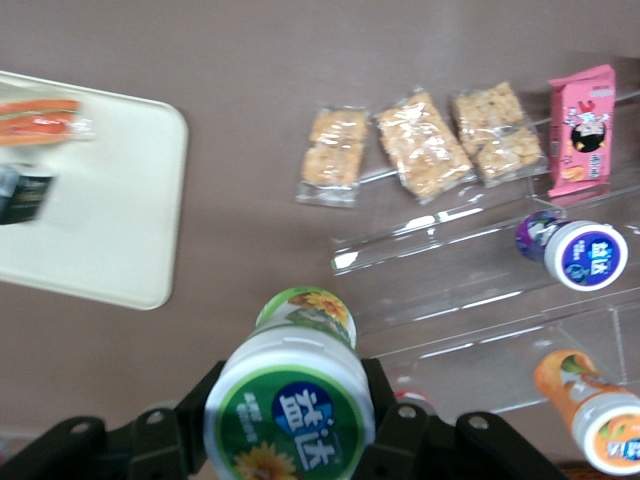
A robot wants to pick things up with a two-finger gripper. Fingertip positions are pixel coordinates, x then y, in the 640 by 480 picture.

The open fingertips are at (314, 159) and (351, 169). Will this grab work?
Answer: No

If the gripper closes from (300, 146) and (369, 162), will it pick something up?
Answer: Yes

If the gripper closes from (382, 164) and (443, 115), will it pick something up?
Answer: Yes

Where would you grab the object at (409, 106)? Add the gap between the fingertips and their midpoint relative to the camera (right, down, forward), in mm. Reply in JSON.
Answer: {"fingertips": [[405, 194], [452, 126]], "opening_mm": 90, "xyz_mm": [117, -89, 433]}

